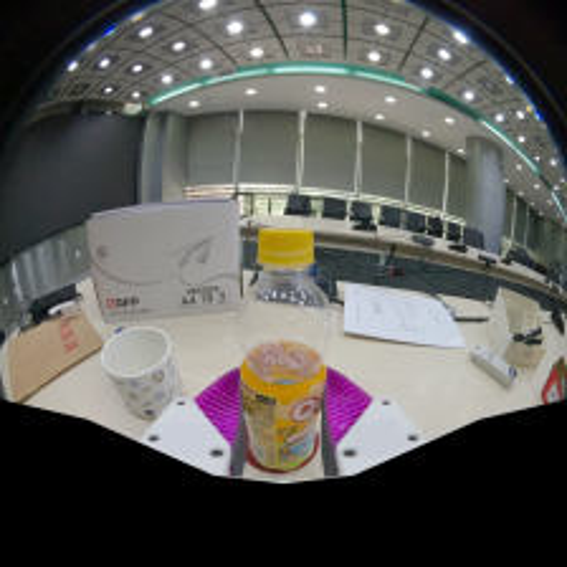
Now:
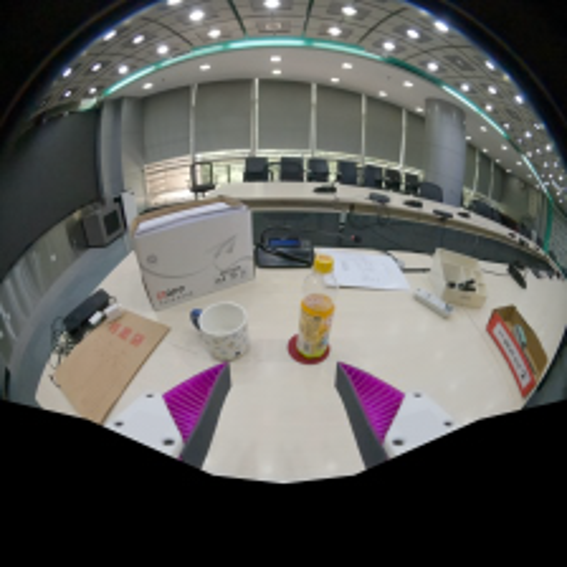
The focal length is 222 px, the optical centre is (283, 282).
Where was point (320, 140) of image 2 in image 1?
[364, 183]
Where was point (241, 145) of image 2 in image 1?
[285, 180]
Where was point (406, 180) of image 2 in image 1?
[448, 229]
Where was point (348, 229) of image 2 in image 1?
[388, 273]
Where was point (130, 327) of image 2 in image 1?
[74, 331]
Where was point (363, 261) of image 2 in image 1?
[403, 304]
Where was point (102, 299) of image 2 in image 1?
[68, 295]
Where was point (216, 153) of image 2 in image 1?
[259, 185]
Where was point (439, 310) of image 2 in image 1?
[502, 376]
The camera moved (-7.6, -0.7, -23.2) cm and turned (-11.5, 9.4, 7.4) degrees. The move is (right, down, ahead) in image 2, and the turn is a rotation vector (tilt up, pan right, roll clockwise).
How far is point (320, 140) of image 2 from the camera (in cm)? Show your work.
In image 1: (364, 183)
Lens distortion: too large to triangulate
Depth: about 447.1 cm
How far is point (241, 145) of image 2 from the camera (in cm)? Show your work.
In image 1: (285, 180)
Lens distortion: too large to triangulate
Depth: about 424.5 cm
